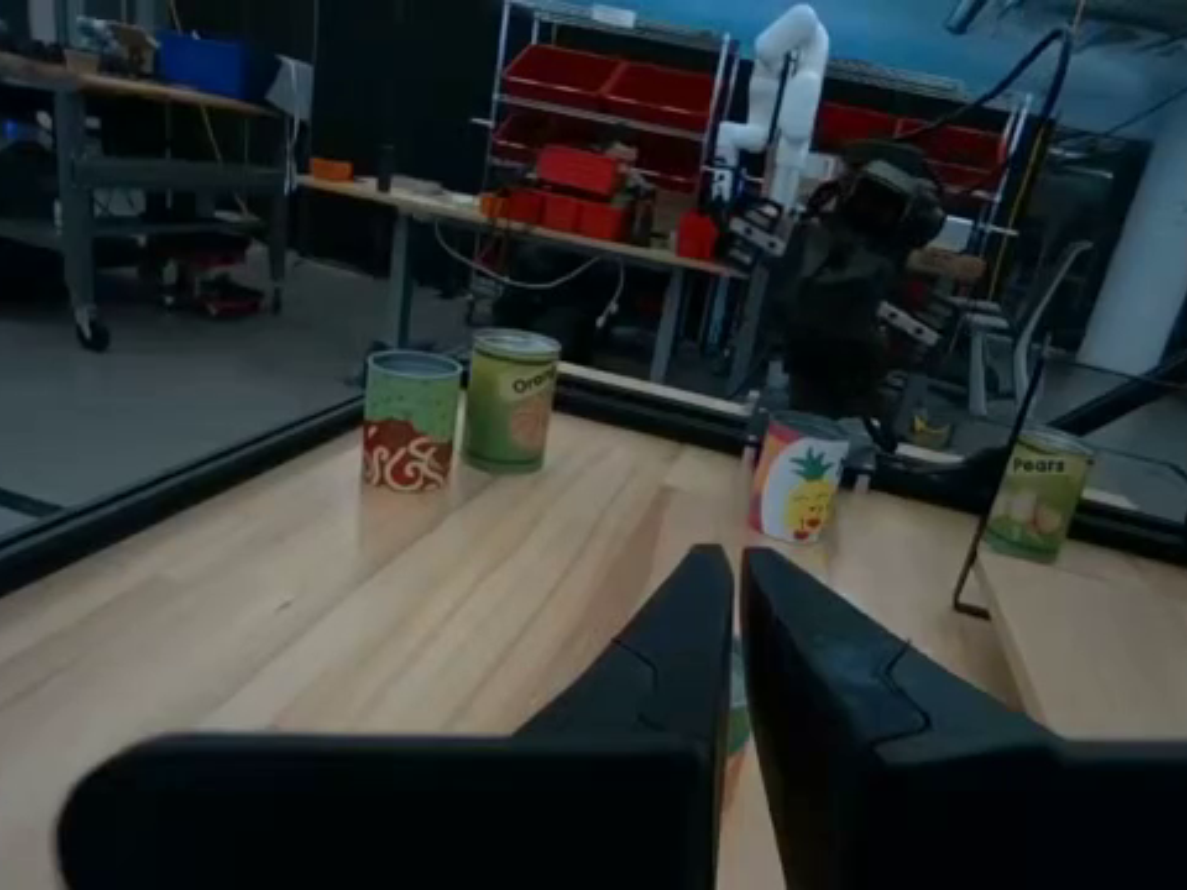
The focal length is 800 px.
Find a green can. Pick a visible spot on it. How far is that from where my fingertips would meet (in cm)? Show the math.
Where the fingertips would meet: pixel (749, 592), depth ≈ 11.0 cm
Green can: pixel (1052, 458), depth ≈ 64.1 cm
Ahead = object depth - fingertip depth = 64.1 - 11.0 = 53.1 cm
Right of the fingertips ≈ 29.2 cm
Down from the fingertips ≈ -1.4 cm
Straight-line distance = √(ahead² + right² + down²) = √(53.1² + 29.2² + (-1.4)²) = 60.6 cm
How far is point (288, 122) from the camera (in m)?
3.841
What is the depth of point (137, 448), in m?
2.487
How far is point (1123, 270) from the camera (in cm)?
412.0
